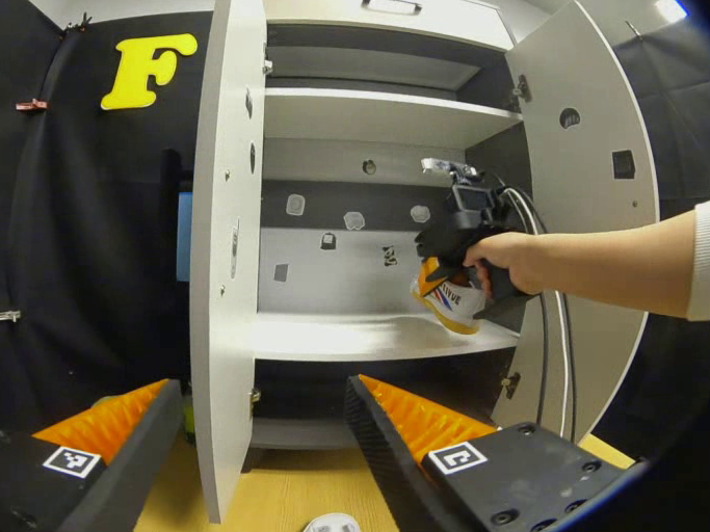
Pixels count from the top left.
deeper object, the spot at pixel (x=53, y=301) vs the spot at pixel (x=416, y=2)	The spot at pixel (x=53, y=301).
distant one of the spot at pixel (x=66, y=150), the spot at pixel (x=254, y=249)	The spot at pixel (x=66, y=150).
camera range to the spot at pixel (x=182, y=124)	72 centimetres.
